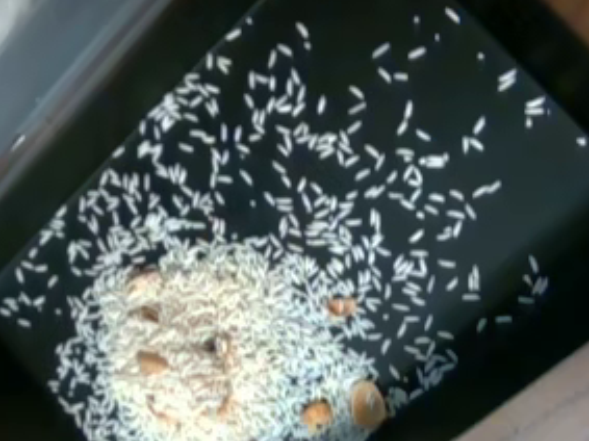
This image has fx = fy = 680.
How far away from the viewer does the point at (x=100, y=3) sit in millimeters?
276 millimeters
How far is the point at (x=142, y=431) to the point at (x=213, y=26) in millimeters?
183 millimeters
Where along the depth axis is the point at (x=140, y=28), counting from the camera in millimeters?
284 millimeters
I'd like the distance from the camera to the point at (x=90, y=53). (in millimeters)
286 millimeters
